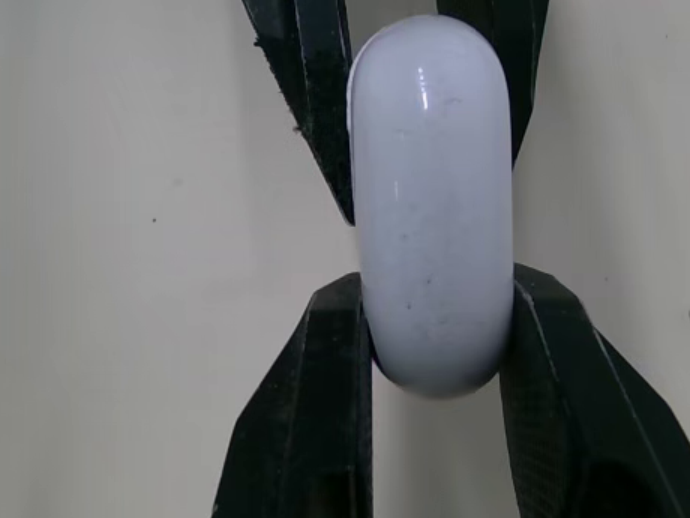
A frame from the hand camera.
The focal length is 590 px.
lens-to-earbud case at column 431, row 165 distance:
70 mm
spatial distance the earbud case at column 431, row 165 to the spot at pixel column 608, row 374:
31 mm
the spot at pixel column 467, row 251 depth estimate:
71 mm
the spot at pixel column 608, row 374 depth value:
65 mm
the spot at pixel column 330, row 383 depth value:
67 mm
